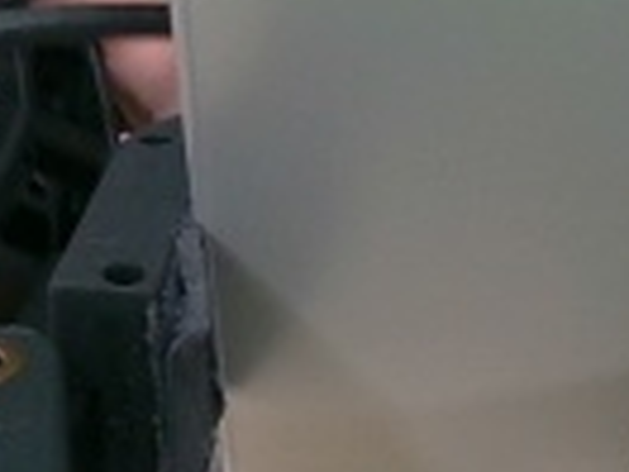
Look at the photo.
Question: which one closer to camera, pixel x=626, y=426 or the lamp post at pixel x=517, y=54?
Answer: the lamp post at pixel x=517, y=54

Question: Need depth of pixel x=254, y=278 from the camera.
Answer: 8.5 cm

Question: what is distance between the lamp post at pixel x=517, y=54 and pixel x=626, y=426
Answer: 4.0 cm

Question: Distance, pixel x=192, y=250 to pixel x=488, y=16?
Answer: 3.4 cm

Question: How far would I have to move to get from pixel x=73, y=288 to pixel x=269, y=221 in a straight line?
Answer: 1.5 cm

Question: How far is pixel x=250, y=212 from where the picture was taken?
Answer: 7.9 cm

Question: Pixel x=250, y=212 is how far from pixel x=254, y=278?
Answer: 0.7 cm

